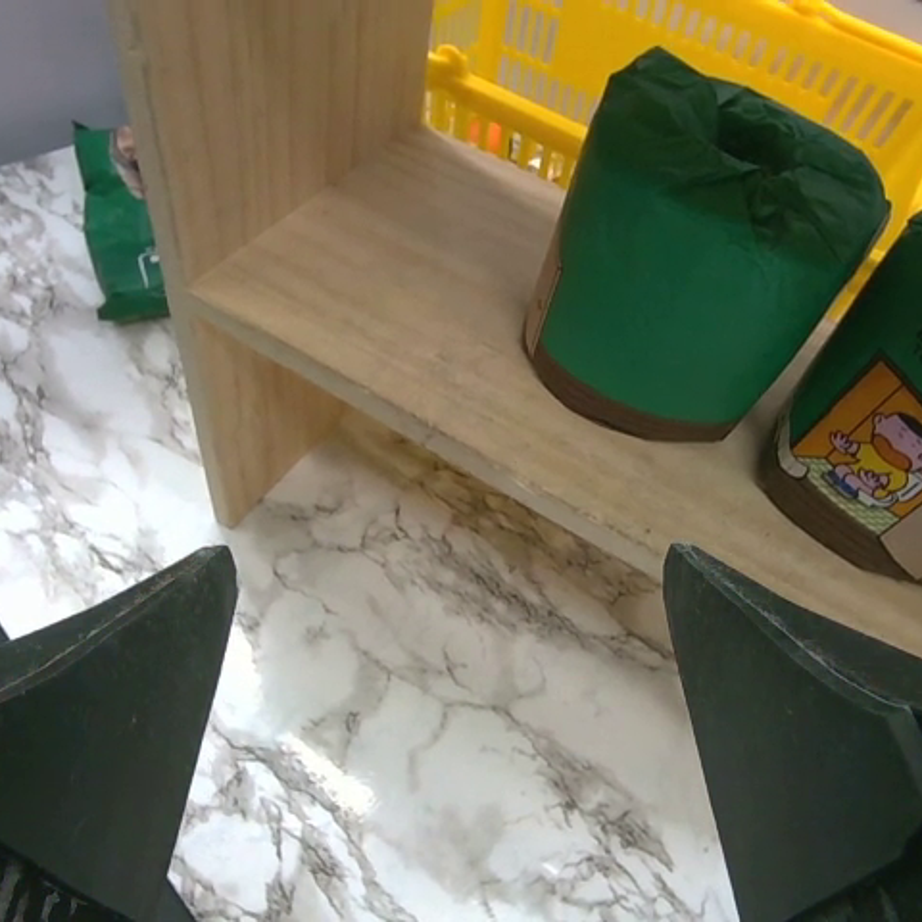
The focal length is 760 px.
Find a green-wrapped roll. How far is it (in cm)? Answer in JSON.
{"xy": [721, 219], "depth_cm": 24.2}
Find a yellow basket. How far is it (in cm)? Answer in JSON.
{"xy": [519, 68], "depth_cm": 74.4}
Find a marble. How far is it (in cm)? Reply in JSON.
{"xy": [446, 738], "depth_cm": 45.5}
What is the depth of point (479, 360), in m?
0.346
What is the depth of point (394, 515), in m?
0.542
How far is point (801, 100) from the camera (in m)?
0.640
